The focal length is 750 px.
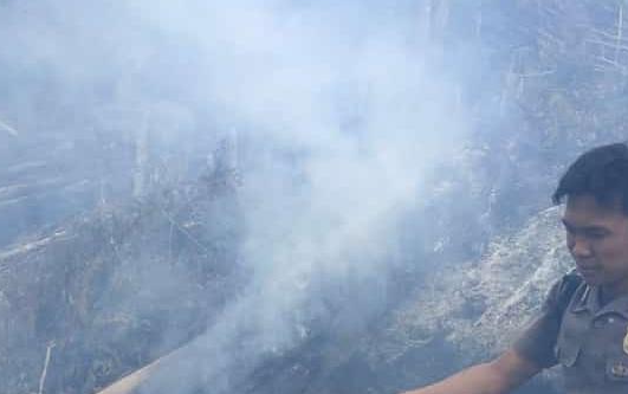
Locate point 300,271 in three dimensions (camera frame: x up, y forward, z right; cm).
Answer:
(-83, 818, -14)

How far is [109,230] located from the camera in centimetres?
910

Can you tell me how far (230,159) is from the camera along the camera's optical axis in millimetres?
11628

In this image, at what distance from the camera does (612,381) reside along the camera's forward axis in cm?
233

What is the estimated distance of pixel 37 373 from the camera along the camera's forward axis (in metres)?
7.25

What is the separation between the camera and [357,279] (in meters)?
8.37

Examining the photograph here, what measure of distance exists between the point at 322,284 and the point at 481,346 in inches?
70.7

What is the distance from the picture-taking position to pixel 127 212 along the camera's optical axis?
33.0 ft

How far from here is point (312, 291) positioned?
25.8ft

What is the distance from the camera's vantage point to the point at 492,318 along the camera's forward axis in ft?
25.6

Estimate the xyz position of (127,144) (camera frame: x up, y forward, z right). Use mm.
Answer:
(954, 14132, -3498)

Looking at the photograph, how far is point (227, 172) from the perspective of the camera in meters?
9.72

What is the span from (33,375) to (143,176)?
5670 millimetres

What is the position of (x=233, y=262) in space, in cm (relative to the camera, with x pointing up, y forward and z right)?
(-76, 859, -93)
